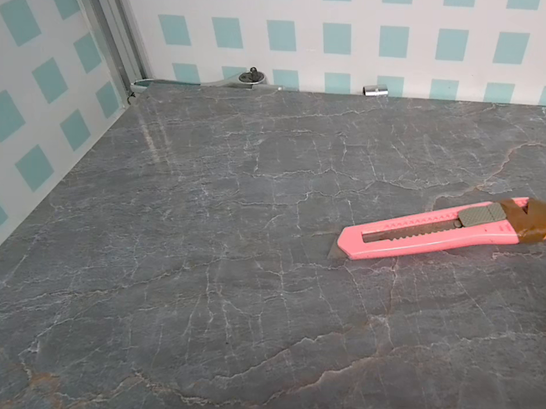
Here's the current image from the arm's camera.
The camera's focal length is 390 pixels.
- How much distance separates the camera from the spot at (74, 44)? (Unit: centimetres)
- Approximately 43 cm.
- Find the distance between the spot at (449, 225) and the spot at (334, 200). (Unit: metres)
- Approximately 0.09 m.
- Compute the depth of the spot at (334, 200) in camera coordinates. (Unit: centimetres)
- Approximately 29 cm.
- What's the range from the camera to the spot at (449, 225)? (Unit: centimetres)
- Approximately 24 cm.
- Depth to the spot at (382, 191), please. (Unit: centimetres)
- Approximately 29 cm.
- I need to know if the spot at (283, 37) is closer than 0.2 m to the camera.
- No.
